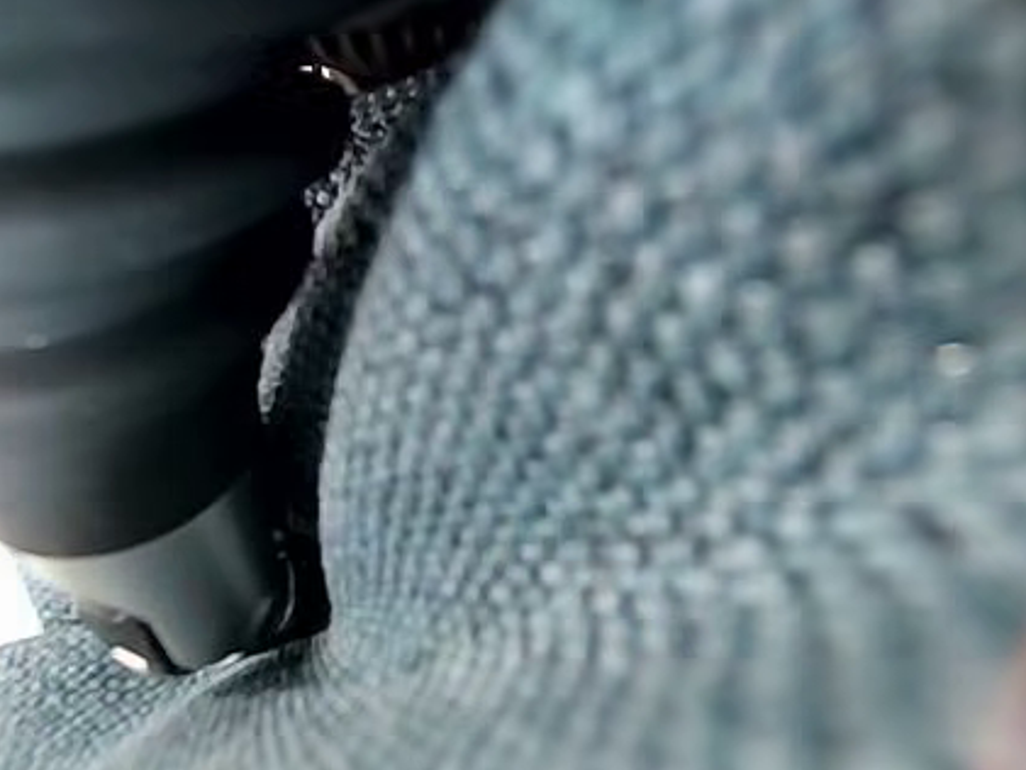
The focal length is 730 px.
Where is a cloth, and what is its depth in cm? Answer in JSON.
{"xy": [807, 305], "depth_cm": 3.5}
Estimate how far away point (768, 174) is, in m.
0.04
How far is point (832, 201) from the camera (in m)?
0.03
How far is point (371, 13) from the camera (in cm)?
4.6
